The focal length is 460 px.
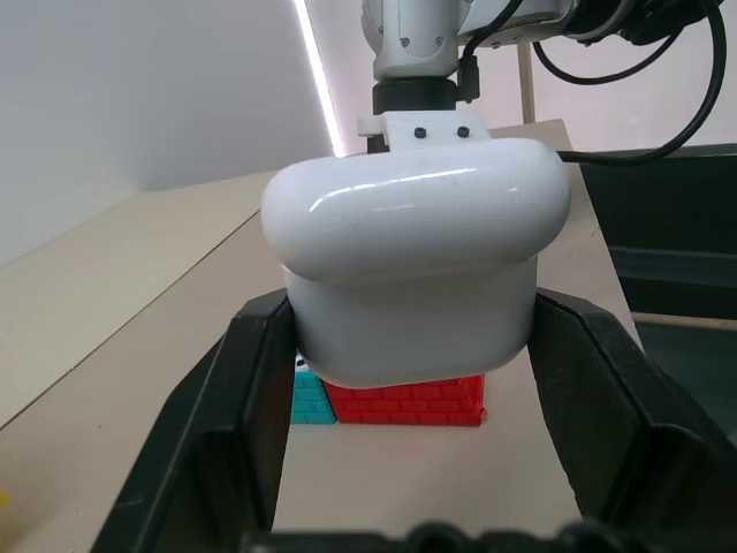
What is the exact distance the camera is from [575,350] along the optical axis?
7.7cm

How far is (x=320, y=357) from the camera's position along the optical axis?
0.302 feet

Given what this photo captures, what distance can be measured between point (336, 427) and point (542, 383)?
0.154 metres

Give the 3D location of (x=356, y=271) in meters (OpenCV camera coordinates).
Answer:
(-0.002, -0.001, 0.075)

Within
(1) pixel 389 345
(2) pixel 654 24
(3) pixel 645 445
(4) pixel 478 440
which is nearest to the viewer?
(3) pixel 645 445

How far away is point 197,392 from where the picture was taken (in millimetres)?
65

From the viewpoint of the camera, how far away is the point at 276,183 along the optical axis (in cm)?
7.6

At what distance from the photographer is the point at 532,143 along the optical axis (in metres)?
0.077

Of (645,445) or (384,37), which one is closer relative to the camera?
(645,445)

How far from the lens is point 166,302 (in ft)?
1.353

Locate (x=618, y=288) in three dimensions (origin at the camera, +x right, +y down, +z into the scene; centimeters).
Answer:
(15.2, 0.5, 27.2)

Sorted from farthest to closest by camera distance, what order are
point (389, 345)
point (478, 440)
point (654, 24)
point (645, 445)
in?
point (654, 24) > point (478, 440) > point (389, 345) > point (645, 445)

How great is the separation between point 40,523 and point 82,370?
0.145 m

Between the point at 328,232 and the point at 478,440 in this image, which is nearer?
the point at 328,232

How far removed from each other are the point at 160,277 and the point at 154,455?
1.490 ft

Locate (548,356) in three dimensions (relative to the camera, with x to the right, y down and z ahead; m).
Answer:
(0.035, 0.015, 0.088)

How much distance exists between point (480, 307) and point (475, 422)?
5.23 inches

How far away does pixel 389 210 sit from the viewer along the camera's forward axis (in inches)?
2.78

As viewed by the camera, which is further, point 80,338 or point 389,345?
point 80,338

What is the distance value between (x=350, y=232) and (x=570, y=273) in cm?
26.5

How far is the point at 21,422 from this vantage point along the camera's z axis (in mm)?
300

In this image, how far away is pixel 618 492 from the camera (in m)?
0.065

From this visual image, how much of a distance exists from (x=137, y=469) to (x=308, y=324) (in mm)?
38
